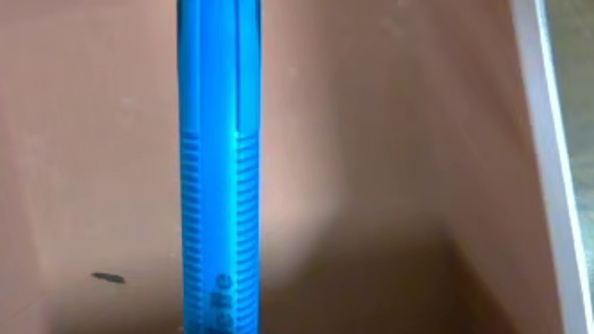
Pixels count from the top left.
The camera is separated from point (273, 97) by twenty-six centimetres.
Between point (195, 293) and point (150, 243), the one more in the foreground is point (195, 293).
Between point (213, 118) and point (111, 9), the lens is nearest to point (213, 118).
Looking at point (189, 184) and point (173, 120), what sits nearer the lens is point (189, 184).
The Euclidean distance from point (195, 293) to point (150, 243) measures nineteen centimetres.
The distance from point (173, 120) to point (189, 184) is nineteen centimetres.
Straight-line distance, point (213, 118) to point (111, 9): nineteen centimetres.
